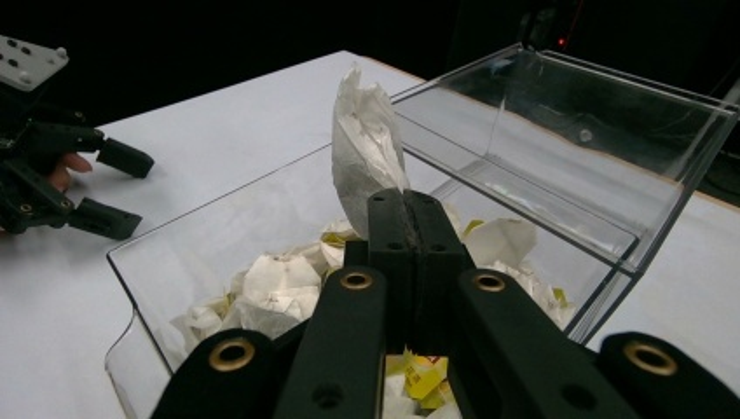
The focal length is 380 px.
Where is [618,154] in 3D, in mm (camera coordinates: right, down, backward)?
(196, -44, -295)

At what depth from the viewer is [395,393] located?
0.523ft

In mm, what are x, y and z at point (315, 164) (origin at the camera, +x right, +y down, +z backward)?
(-29, -25, -207)

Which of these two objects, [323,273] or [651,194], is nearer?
[323,273]

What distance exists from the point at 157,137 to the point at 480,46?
126.4 centimetres

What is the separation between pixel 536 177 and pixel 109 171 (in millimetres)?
406

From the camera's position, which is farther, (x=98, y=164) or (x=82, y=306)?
(x=98, y=164)

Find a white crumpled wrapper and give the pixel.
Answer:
[367,149]

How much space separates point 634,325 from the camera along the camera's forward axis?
0.801 ft

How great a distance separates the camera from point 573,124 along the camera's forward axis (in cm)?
31.0

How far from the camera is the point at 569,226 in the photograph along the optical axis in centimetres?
31.4

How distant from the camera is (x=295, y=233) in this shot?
0.230 metres

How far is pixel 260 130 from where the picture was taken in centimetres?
41.8

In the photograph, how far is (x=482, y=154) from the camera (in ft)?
1.237

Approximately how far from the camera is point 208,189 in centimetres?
34.0

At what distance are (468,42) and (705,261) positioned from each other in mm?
1278

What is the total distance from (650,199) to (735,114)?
0.274 feet

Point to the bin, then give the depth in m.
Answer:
[559,166], 0.338 m

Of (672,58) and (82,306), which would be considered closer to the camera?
(82,306)
